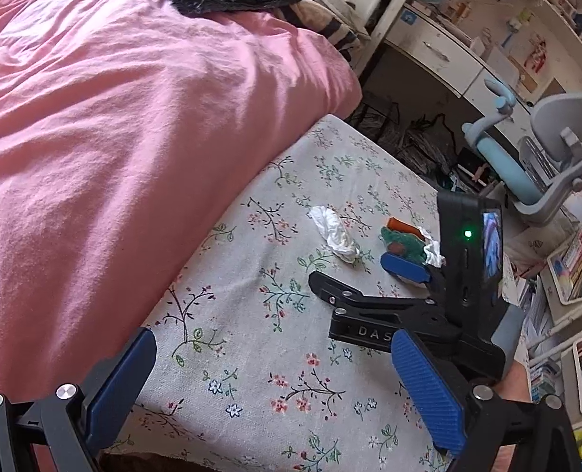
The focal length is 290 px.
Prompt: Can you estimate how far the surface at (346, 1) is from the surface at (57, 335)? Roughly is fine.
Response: ~1.14 m.

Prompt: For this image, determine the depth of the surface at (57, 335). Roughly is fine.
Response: ~0.11 m.

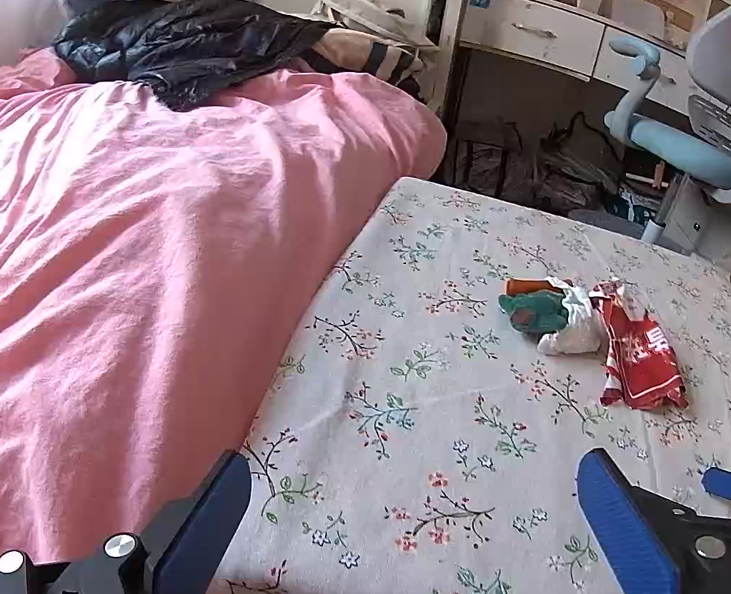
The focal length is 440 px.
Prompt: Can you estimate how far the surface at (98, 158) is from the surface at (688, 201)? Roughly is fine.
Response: ~1.51 m.

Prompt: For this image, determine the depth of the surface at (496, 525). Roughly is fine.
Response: ~0.20 m.

